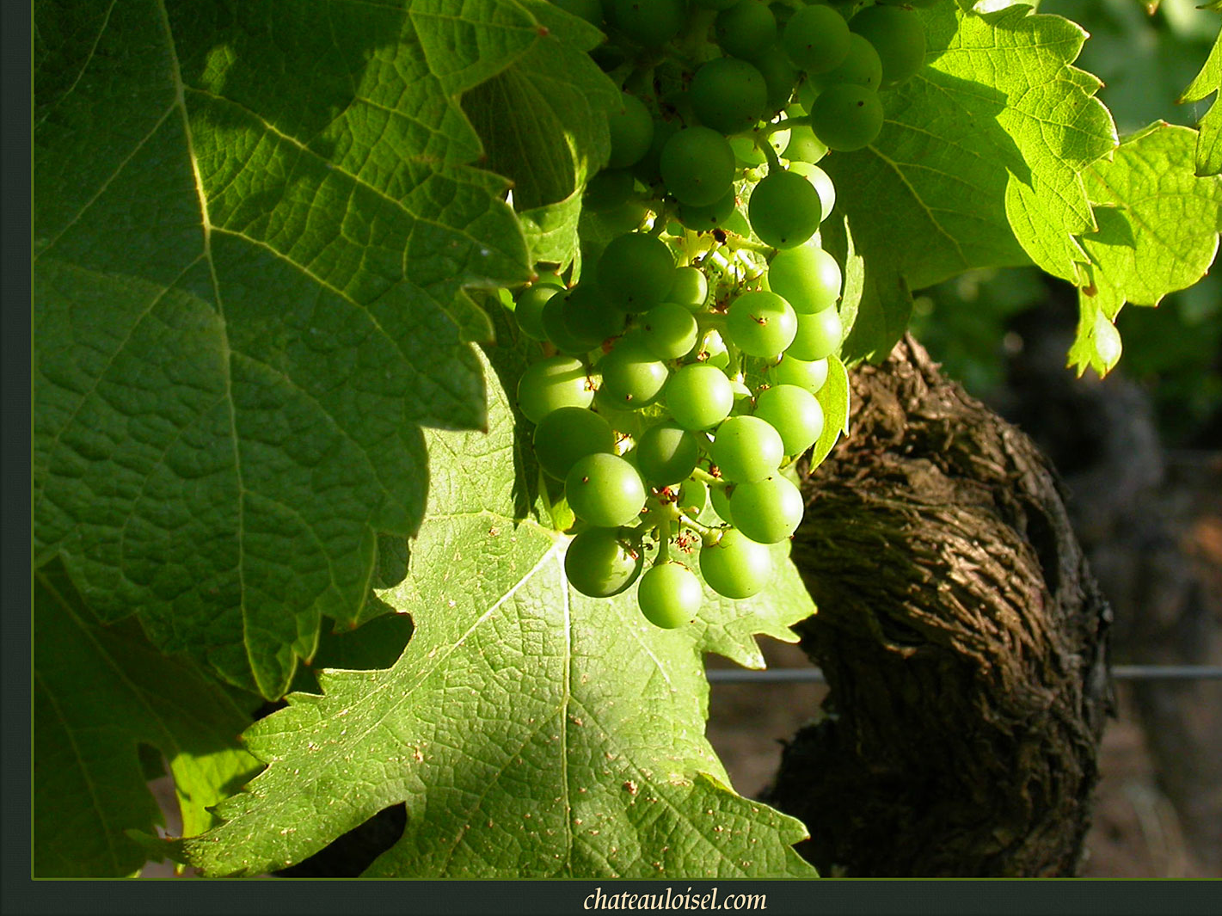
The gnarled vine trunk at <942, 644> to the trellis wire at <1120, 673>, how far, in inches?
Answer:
roughly 3.9 inches
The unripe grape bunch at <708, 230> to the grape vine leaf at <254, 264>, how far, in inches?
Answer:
roughly 2.8 inches
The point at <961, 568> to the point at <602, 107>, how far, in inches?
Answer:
roughly 6.2 inches
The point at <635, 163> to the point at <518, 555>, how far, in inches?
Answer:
roughly 3.2 inches
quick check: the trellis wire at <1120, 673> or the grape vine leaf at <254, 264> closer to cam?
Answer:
the grape vine leaf
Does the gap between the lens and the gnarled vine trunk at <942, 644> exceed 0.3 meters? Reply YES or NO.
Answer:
YES
